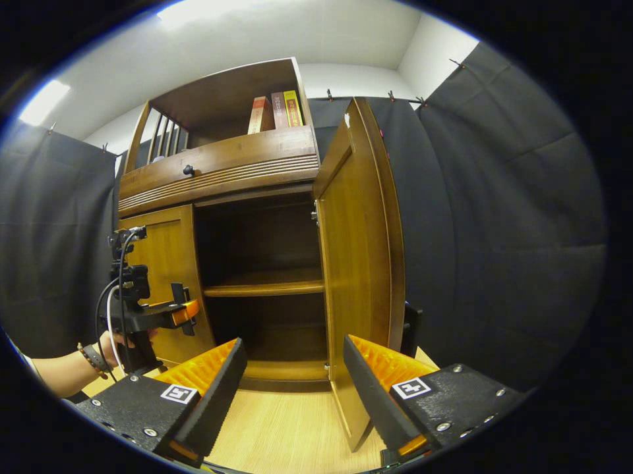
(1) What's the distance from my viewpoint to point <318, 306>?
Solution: 32.4 in
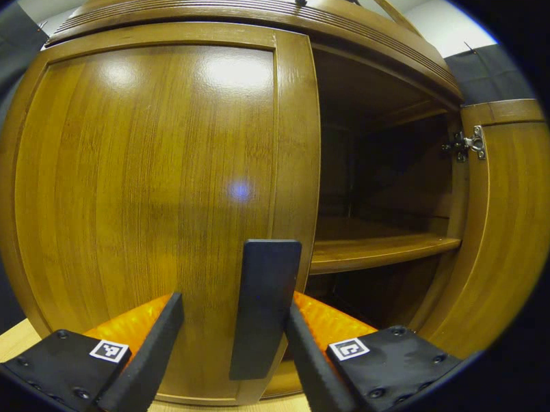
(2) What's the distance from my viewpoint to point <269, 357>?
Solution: 5.1 in
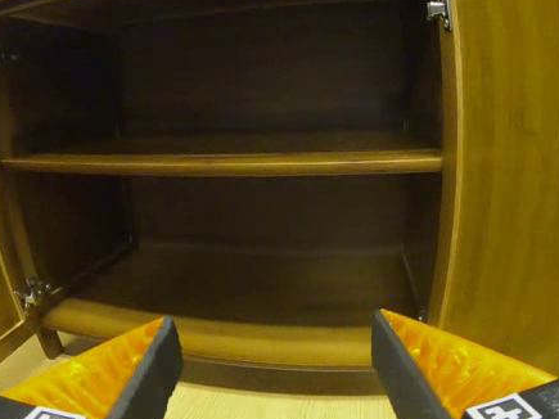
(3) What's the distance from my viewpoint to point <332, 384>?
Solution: 23.5 in
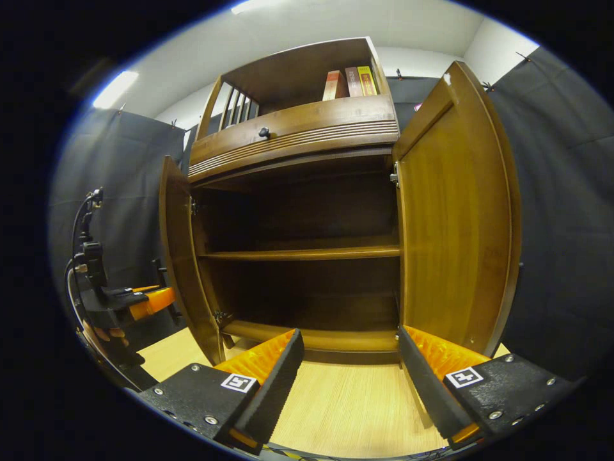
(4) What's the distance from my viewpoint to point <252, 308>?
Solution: 30.9 in
